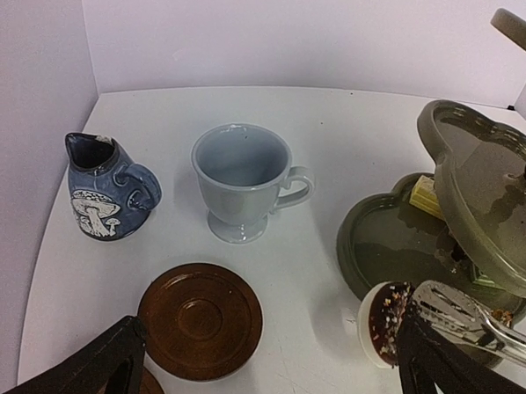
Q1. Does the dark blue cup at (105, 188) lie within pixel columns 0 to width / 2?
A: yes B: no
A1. A

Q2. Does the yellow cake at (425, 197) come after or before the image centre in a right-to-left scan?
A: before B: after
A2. A

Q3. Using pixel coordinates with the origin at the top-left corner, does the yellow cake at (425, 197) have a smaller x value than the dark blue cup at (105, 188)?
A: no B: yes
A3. A

